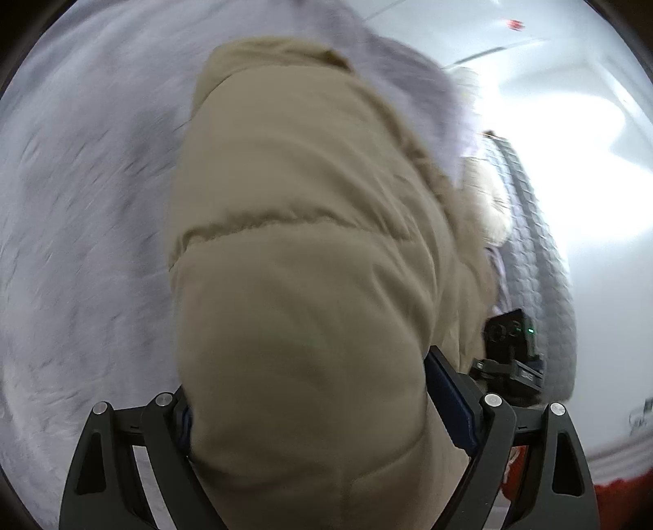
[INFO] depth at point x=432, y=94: 0.55 meters.
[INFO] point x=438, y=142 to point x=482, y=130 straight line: 1.53 meters.
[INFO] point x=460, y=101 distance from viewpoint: 0.60 meters.
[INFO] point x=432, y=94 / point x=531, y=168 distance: 1.11 meters.
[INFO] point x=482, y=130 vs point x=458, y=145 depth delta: 0.85 meters.
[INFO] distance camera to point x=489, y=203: 0.77 meters.
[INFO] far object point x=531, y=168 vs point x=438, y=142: Point x=531, y=168.
